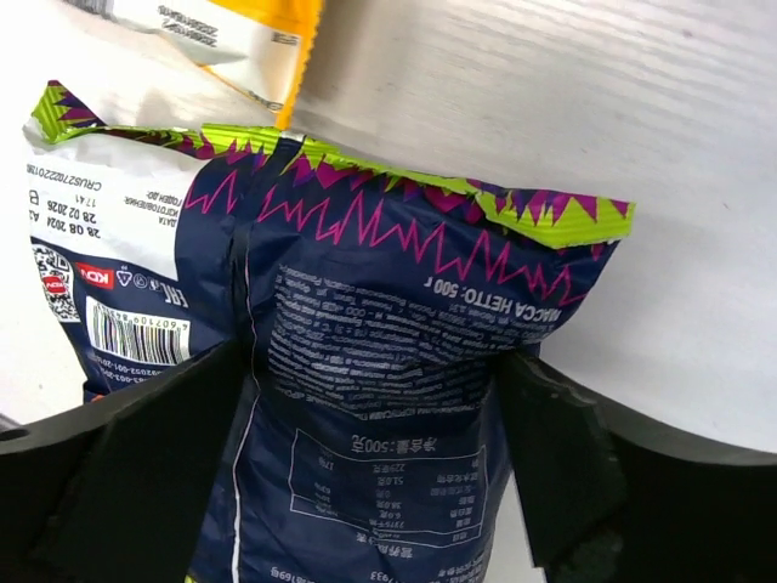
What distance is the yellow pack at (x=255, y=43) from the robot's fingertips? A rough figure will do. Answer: approximately 9 cm
